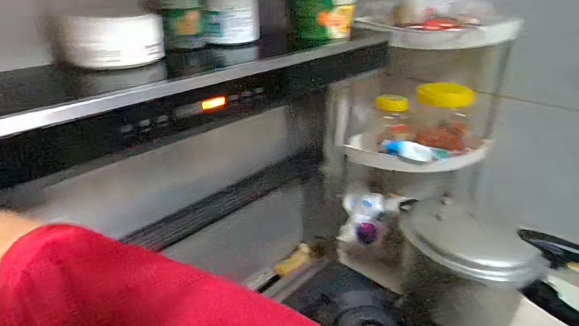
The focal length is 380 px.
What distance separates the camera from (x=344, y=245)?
1.002 metres

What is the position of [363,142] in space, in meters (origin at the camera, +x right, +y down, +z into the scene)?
(0.196, -0.053, 1.019)

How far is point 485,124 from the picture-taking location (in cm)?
83.5

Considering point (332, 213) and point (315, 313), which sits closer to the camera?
point (315, 313)

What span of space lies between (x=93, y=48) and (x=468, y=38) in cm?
65.9

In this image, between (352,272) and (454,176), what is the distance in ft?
1.063

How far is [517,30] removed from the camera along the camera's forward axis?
0.662 metres

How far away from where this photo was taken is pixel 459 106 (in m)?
0.883

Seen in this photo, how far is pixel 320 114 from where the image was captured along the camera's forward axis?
0.799 meters

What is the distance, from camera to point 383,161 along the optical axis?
2.874 feet

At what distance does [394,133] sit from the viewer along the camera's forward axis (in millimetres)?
886

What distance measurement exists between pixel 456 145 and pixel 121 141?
0.861 meters

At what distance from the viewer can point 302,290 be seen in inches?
36.68

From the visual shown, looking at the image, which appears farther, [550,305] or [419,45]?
[419,45]

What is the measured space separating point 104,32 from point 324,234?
0.684 metres

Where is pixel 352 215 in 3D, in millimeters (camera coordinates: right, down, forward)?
(165, 137, 1004)

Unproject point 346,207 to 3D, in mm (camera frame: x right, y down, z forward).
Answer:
(148, 115, 1004)

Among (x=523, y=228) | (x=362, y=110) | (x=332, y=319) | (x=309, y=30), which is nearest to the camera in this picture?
(x=309, y=30)

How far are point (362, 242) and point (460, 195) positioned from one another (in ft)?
0.868

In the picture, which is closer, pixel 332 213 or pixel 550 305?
pixel 550 305

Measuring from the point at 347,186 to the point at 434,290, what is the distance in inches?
13.18

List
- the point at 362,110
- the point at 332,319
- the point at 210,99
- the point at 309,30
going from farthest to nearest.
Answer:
the point at 362,110 > the point at 332,319 > the point at 309,30 > the point at 210,99

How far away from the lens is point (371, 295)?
0.841 metres
